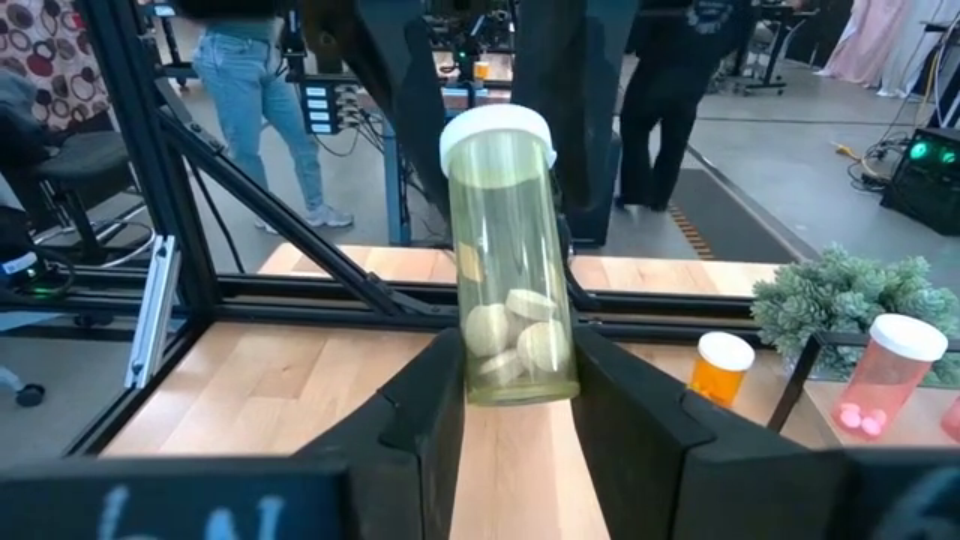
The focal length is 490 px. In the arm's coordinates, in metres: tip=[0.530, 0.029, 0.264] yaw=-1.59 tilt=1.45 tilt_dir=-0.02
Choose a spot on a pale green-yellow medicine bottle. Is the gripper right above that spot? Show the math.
Pale green-yellow medicine bottle: pixel (510, 257)
Where the gripper would land: (526, 348)
Offset right in the image ≈ -0.004 m
Offset up in the image ≈ 0.001 m
Image right, in the arm's axes = (cos(yaw), sin(yaw)) = (cos(-1.59), sin(-1.59)) = (-0.019, -1.000)
Image up, in the arm's axes = (-sin(yaw), cos(yaw)) = (1.000, -0.019)
Move = offset right · image right + offset up · image up = -0.004 · (-0.019, -1.000) + 0.001 · (1.000, -0.019) = (0.001, 0.004) m
Goal = tip + move = (0.530, 0.029) + (0.001, 0.004) = (0.531, 0.033) m
Distance to move = √(0.001² + 0.004²) = 0.004 m
Lined up (within 0.02 m)? 0.004 < 0.02, so yes
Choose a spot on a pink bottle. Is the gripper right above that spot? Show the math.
Pink bottle: pixel (885, 374)
Where the gripper would land: (526, 348)
Offset right in the image ≈ 0.183 m
Offset up in the image ≈ 0.091 m, after correcting for the viewing angle (in raw pixels, the point is below the landing spot)
Image right, in the arm's axes = (cos(yaw), sin(yaw)) = (cos(-1.59), sin(-1.59)) = (-0.019, -1.000)
Image up, in the arm's axes = (-sin(yaw), cos(yaw)) = (1.000, -0.019)
Move = offset right · image right + offset up · image up = 0.183 · (-0.019, -1.000) + 0.091 · (1.000, -0.019) = (0.088, -0.185) m
Goal = tip + move = (0.530, 0.029) + (0.088, -0.185) = (0.618, -0.156) m
Distance to move = √(0.088² + (-0.185)²) = 0.205 m
Lined up (within 0.02 m)? 0.205 ≥ 0.02, so no
